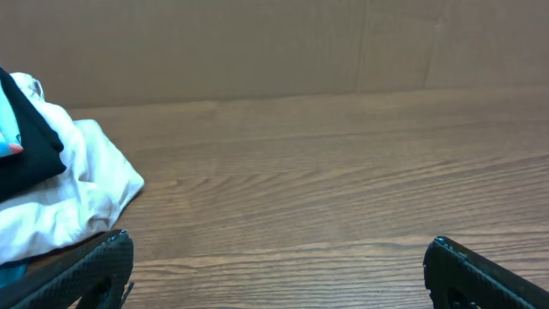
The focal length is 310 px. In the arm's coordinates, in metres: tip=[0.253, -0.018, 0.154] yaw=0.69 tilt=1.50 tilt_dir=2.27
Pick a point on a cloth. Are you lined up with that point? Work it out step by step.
Cloth: at (69, 208)
Going straight down, the gripper lands: below the picture
Error right in the picture ≈ -0.202 m
Error up in the picture ≈ 0.150 m
Picture right, in the arm's axes = (cos(yaw), sin(yaw)) = (cos(0.69), sin(0.69)) = (0.771, 0.637)
Picture up, in the arm's axes = (-sin(yaw), cos(yaw)) = (-0.637, 0.771)
Move = error right × picture right + error up × picture up = -0.202 × (0.771, 0.637) + 0.150 × (-0.637, 0.771) = (-0.251, -0.013) m
Target = tip + move = (0.253, -0.018) + (-0.251, -0.013) = (0.002, -0.031) m
Distance to move = √((-0.251)² + (-0.013)²) = 0.251 m
Lined up (within 0.02 m)? 0.251 ≥ 0.02, so no
